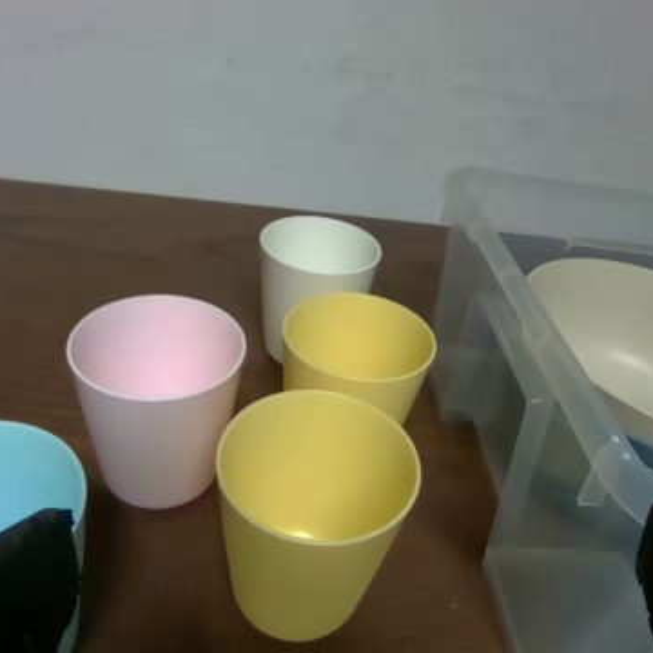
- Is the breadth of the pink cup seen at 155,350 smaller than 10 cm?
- Yes
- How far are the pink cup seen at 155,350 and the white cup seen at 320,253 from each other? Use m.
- 0.137 m
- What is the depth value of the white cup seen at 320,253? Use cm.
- 39.0 cm
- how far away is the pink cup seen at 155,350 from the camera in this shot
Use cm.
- 29.5 cm
